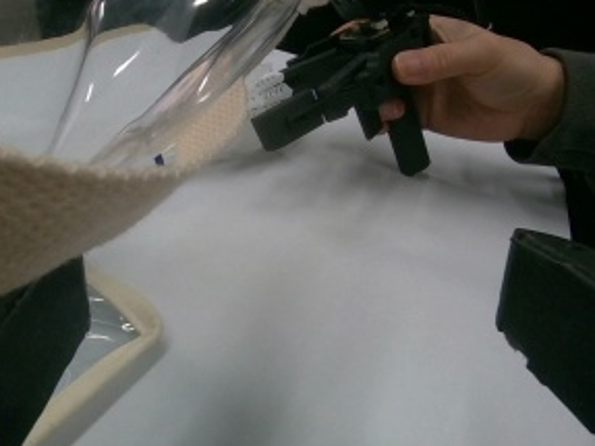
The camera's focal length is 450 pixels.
depth reading for point (347, 193):
30.6 centimetres
range point (401, 245) to point (349, 189):
6.1 centimetres
estimated depth of point (282, 88):
32.4 centimetres
camera-to-point (349, 189) distance:
31.2 centimetres
point (494, 301) depth:
24.5 centimetres
spatial distance point (131, 258) to point (282, 88):
17.6 centimetres
closer: point (131, 258) or point (569, 256):
point (569, 256)
point (347, 193) to point (494, 301) dist:
11.0 centimetres
